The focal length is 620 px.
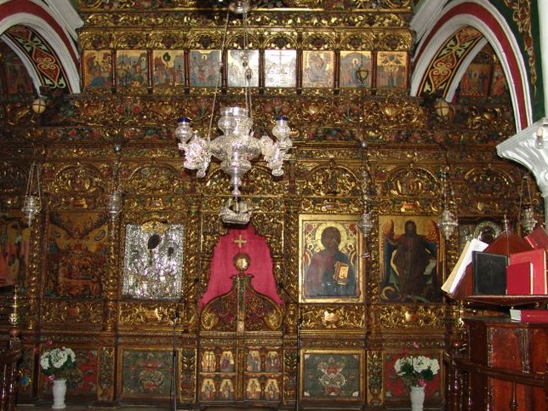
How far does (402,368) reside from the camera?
25.8 ft

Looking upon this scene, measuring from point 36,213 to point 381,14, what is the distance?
5.32 m

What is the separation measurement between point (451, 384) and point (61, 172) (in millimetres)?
5754

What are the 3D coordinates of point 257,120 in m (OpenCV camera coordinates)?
(-0.23, -1.16, 8.36)

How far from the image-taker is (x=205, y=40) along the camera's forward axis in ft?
27.6

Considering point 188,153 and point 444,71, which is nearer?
point 188,153

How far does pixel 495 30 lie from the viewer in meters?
6.85

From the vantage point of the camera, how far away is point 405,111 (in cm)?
855

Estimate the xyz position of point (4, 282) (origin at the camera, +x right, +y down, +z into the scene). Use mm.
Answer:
(-2360, 671, 5336)

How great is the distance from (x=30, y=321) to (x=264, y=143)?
4.61 meters

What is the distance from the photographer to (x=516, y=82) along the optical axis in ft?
20.7

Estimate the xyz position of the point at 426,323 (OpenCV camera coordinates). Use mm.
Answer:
(1992, 1543, 8111)

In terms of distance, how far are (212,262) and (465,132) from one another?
390 centimetres

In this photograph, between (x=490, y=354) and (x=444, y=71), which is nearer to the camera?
(x=490, y=354)

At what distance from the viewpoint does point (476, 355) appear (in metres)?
4.71

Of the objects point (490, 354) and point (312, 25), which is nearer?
point (490, 354)

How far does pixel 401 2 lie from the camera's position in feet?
27.3

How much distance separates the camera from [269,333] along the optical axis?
8048mm

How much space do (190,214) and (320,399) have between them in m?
2.92

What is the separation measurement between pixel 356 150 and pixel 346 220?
0.97 m

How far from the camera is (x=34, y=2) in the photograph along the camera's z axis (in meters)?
7.87
